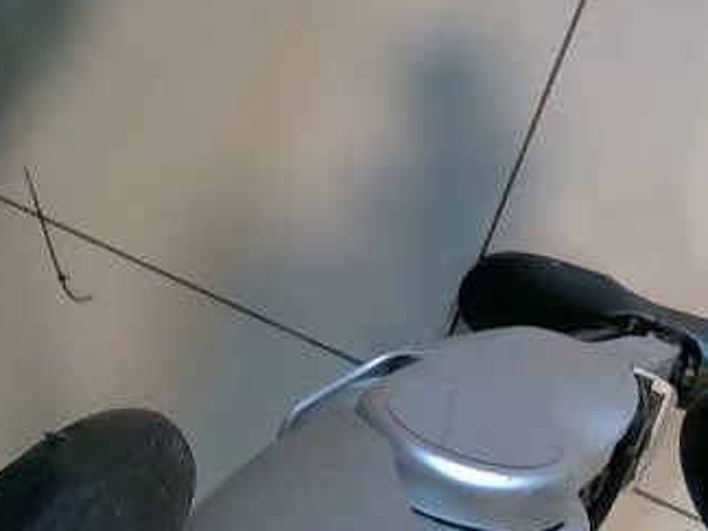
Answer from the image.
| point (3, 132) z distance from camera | 75.3 cm |
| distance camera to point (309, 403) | 26.9 cm |
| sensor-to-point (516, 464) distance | 24.1 cm |
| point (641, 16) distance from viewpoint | 56.9 cm |
